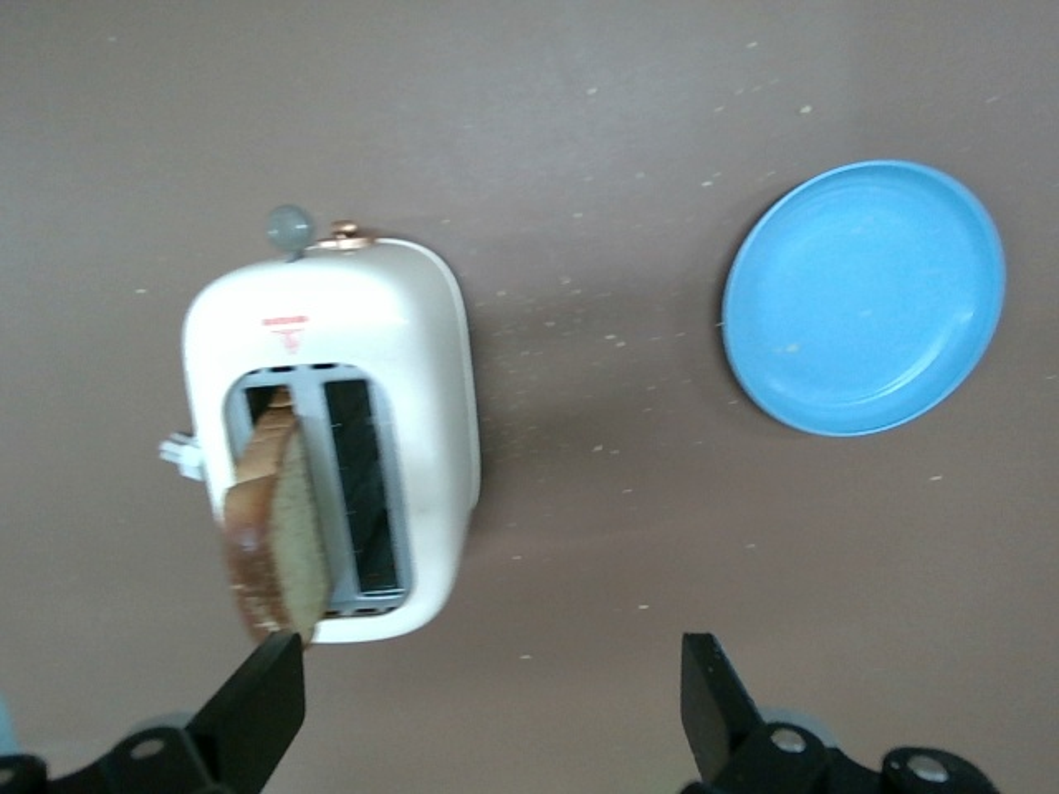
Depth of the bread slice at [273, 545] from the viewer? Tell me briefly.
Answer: 0.282 m, roughly.
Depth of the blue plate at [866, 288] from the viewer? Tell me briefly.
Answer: 0.471 m, roughly.
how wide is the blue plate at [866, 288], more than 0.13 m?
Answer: yep
